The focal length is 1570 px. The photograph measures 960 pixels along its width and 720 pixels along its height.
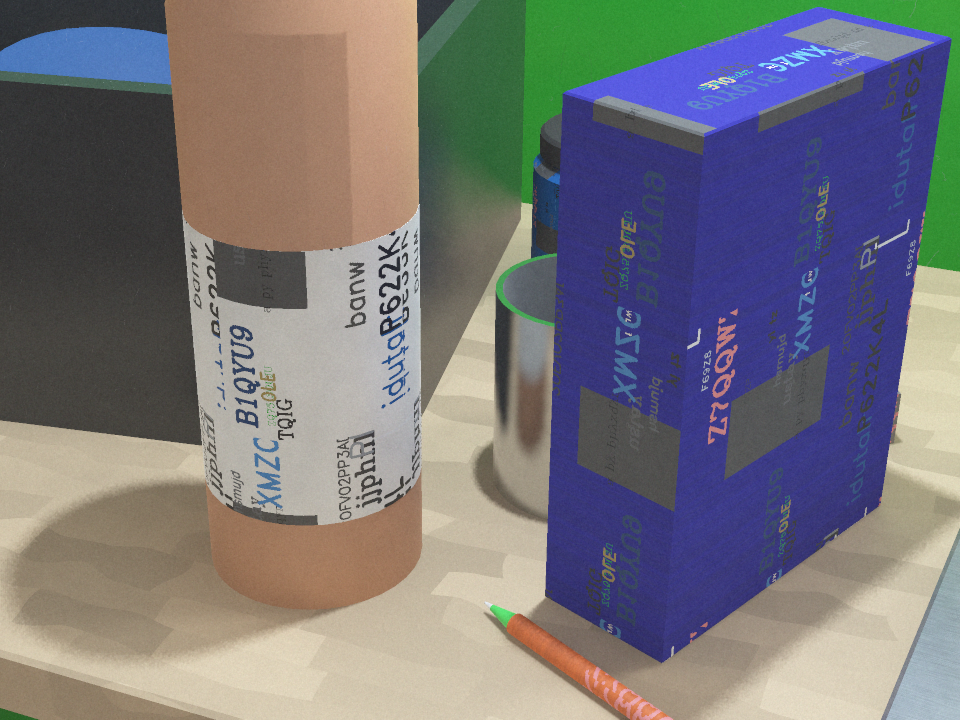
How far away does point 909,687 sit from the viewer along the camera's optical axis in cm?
56.7

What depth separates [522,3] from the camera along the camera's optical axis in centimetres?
90.1

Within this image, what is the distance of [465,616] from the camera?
2.037 ft

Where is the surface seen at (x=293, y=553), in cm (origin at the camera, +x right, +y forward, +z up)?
(-7.2, 61.2, -7.5)

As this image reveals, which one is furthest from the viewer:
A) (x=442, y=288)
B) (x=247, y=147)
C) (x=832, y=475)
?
(x=442, y=288)

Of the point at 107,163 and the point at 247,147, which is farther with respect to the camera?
the point at 107,163

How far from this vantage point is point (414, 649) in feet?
1.977

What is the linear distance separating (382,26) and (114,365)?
10.35 inches

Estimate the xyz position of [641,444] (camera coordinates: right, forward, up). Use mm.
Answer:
(58, 563, -30)

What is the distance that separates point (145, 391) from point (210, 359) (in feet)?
0.488

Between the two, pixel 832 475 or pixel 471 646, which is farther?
pixel 832 475

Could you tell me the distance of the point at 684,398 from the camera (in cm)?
54.2

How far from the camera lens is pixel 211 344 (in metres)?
0.584

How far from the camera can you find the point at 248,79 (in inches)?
20.60

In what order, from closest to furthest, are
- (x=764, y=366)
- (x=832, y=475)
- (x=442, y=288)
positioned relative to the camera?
(x=764, y=366), (x=832, y=475), (x=442, y=288)

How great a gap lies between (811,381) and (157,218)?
0.287 metres

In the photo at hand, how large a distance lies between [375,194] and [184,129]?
2.77 inches

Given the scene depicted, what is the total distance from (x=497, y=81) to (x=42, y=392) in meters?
0.295

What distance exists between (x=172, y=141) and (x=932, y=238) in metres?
0.653

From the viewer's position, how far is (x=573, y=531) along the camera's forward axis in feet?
1.988

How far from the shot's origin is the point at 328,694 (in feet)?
1.899

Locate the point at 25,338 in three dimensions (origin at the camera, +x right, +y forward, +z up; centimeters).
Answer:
(-21.0, 72.7, 1.0)

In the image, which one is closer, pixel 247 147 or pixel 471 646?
pixel 247 147
